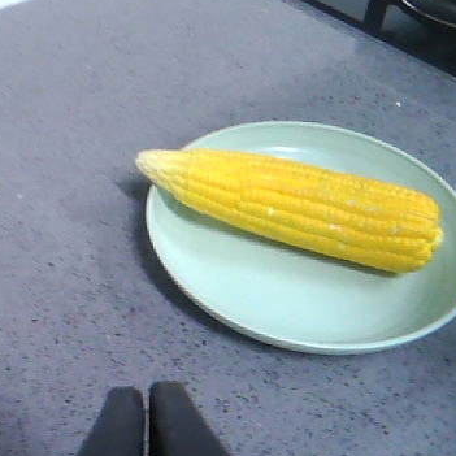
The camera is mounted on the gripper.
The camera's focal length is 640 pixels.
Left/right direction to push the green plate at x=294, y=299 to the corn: right.
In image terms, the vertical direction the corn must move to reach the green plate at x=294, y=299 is down.
